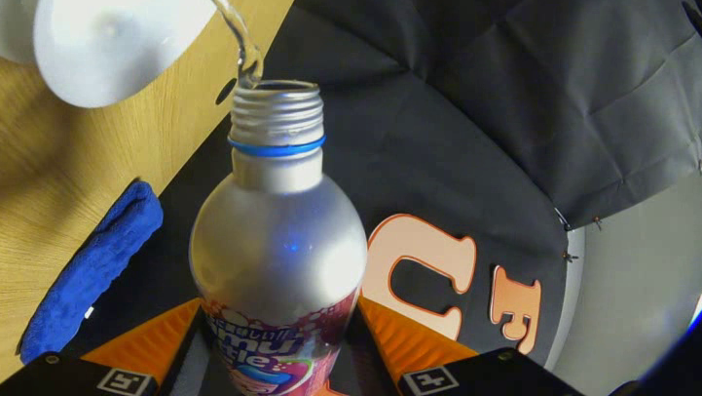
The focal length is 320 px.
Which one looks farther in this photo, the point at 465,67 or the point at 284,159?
the point at 465,67

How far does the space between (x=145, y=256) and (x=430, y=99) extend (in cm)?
78.9

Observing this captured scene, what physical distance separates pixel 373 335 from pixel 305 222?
6.4 cm

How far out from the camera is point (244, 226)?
0.086 meters

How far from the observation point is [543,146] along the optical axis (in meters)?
0.890

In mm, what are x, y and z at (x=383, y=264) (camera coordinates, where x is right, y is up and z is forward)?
(66, -145, 591)

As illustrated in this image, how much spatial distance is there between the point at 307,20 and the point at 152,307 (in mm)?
792

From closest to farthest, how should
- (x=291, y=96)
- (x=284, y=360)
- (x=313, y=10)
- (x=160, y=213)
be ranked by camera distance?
1. (x=291, y=96)
2. (x=284, y=360)
3. (x=160, y=213)
4. (x=313, y=10)

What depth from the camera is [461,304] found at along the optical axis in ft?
2.221

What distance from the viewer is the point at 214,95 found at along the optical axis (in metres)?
0.441

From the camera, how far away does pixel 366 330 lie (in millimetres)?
120

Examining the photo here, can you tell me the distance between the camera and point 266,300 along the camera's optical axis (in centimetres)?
8.7

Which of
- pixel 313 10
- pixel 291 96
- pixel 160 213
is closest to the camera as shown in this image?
pixel 291 96

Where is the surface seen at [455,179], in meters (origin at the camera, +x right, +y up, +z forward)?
(0.274, 0.046, 0.784)

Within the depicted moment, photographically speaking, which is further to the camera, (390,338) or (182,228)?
(182,228)

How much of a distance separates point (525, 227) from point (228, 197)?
1.033 metres

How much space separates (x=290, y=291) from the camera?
0.087 meters

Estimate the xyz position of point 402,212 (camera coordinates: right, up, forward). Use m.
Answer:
(0.114, -0.036, 0.678)

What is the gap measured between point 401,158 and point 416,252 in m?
0.245

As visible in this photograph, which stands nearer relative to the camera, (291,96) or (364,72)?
(291,96)

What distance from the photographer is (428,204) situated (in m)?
0.722

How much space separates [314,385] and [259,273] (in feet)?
0.347

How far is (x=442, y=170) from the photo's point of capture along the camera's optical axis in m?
0.772
